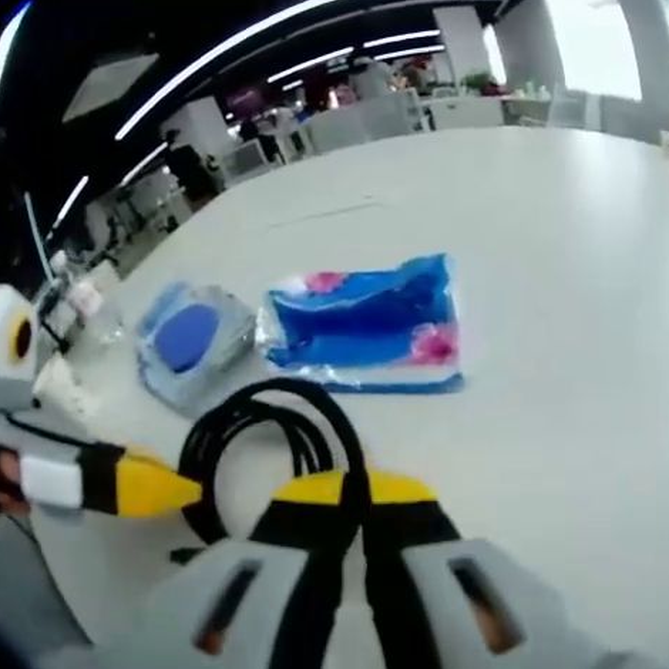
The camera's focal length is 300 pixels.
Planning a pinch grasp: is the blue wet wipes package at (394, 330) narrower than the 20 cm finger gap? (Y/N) Y
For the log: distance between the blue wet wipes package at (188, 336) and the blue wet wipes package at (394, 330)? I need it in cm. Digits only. 20.0
